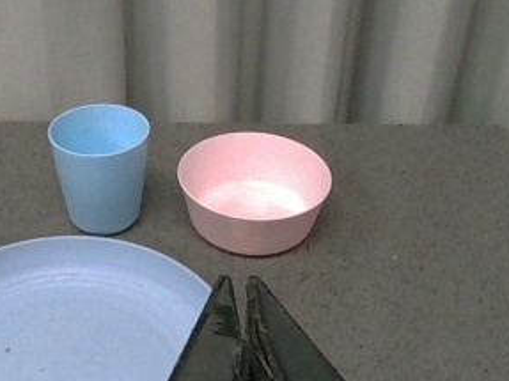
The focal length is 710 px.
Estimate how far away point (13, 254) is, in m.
0.495
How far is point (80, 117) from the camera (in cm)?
57.0
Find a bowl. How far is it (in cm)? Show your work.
Position in the image: (254, 186)
Edge pixels: (185, 193), (328, 193)
Size in the image = 328 - 185 = 143 px
Physical size ≈ 11.4 cm
Depth = focal length × physical size / size in the image = 710 × 11.4 / 143 = 56.6 cm
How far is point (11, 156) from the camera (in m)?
0.662
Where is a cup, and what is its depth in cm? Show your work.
Position in the image: (100, 139)
Edge pixels: (55, 164), (143, 173)
Size in the image = √((143 - 55)² + (173 - 164)²) = 88 px
Physical size ≈ 6.6 cm
Depth = focal length × physical size / size in the image = 710 × 6.6 / 88 = 53.2 cm
